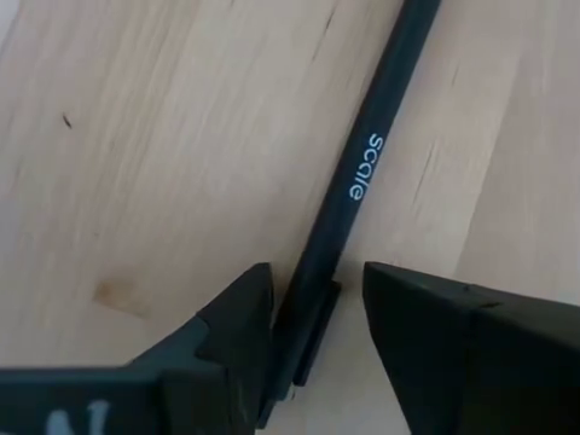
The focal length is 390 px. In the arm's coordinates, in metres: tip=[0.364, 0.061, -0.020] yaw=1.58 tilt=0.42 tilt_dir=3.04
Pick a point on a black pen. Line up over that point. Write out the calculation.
Black pen: at (360, 181)
Spot straight below the gripper: (326, 282)
Offset right in the image ≈ 0.007 m
Offset up in the image ≈ 0.027 m
Image right, in the arm's axes = (cos(yaw), sin(yaw)) = (cos(1.58), sin(1.58)) = (-0.009, 1.000)
Image up, in the arm's axes = (-sin(yaw), cos(yaw)) = (-1.000, -0.009)
Move = offset right × image right + offset up × image up = 0.007 × (-0.009, 1.000) + 0.027 × (-1.000, -0.009) = (-0.027, 0.007) m
Goal = tip + move = (0.364, 0.061) + (-0.027, 0.007) = (0.337, 0.068) m
Distance to move = √((-0.027)² + 0.007²) = 0.028 m
Lined up before moving (within 0.02 m)? 0.028 ≥ 0.02, so no
